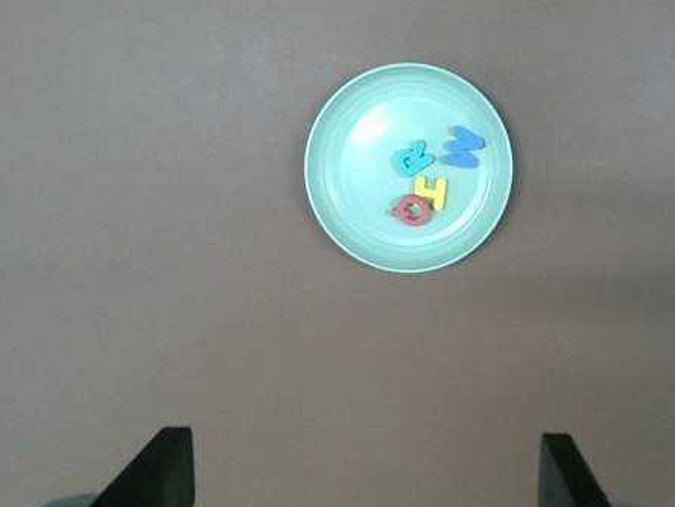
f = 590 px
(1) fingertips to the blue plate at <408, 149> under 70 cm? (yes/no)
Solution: yes
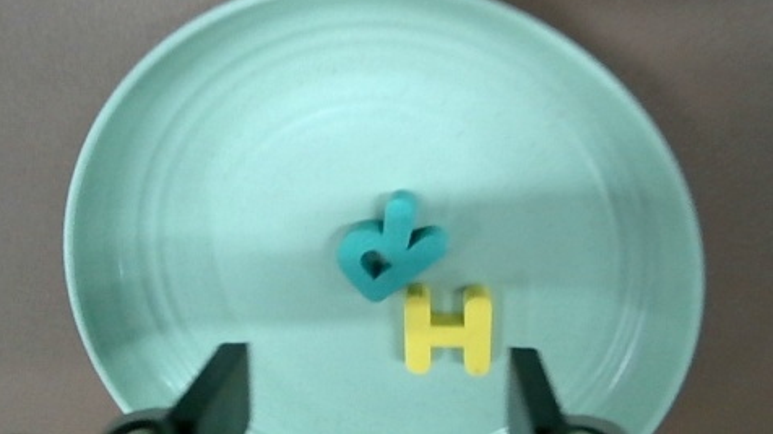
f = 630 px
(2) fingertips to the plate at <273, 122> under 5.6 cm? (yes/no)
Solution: no
